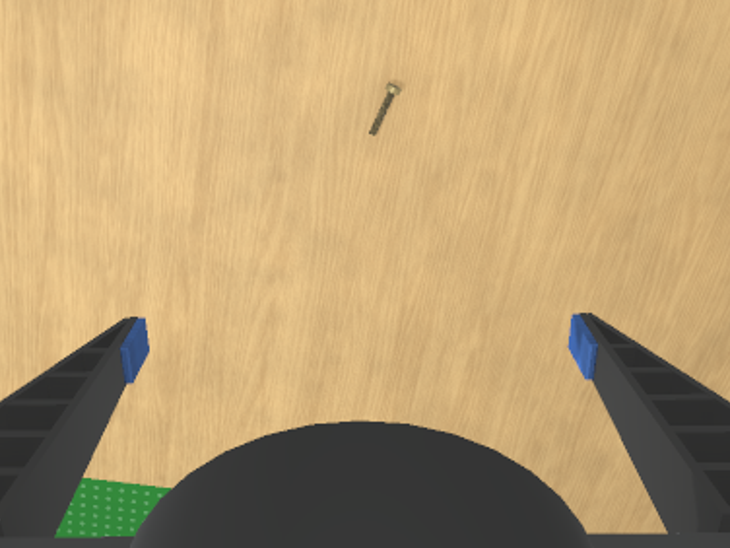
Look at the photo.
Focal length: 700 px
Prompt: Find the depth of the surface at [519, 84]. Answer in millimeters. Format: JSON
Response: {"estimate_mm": 420}

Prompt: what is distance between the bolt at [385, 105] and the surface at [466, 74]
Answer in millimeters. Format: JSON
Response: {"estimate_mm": 53}

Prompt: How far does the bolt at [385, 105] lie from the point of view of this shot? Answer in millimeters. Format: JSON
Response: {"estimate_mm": 417}

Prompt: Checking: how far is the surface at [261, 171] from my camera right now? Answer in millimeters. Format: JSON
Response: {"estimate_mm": 441}

